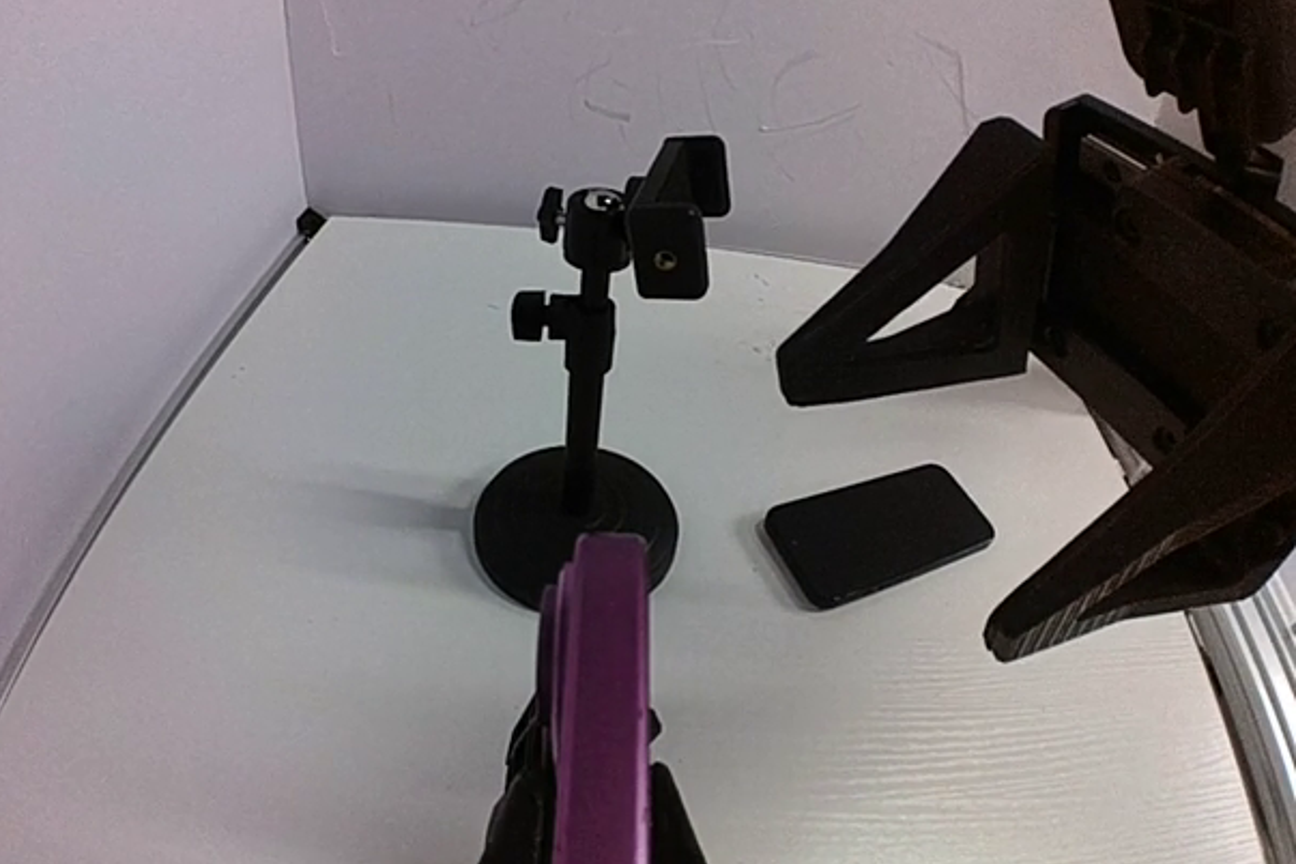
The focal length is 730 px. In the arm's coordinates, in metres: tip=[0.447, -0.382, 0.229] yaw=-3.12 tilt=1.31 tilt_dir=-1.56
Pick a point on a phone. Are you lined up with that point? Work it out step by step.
Phone: pixel (609, 656)
Going straight down, the gripper lands at: (586, 805)
Gap right in the image ≈ 0.001 m
Gap up in the image ≈ -0.002 m
Image right, in the arm's axes = (cos(yaw), sin(yaw)) = (cos(-3.12), sin(-3.12)) = (-1.000, -0.022)
Image up, in the arm's axes = (-sin(yaw), cos(yaw)) = (0.022, -1.000)
Move = gap right × image right + gap up × image up = 0.001 × (-1.000, -0.022) + (-0.002) × (0.022, -1.000) = (-0.001, 0.002) m
Goal = tip + move = (0.447, -0.382) + (-0.001, 0.002) = (0.446, -0.380) m
Length of the move = √((-0.001)² + 0.002²) = 0.002 m
Lined up (within 0.02 m)? 0.002 < 0.02, so yes
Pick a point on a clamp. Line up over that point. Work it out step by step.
Clamp: pixel (605, 353)
Going straight down, the gripper lands at: (586, 805)
Gap right in the image ≈ 0.011 m
Gap up in the image ≈ 0.226 m
Image right, in the arm's axes = (cos(yaw), sin(yaw)) = (cos(-3.12), sin(-3.12)) = (-1.000, -0.022)
Image up, in the arm's axes = (-sin(yaw), cos(yaw)) = (0.022, -1.000)
Move = gap right × image right + gap up × image up = 0.011 × (-1.000, -0.022) + 0.226 × (0.022, -1.000) = (-0.006, -0.226) m
Goal = tip + move = (0.447, -0.382) + (-0.006, -0.226) = (0.441, -0.608) m
Length of the move = √((-0.006)² + (-0.226)²) = 0.226 m
Lined up before moving (within 0.02 m)? 0.226 ≥ 0.02, so no
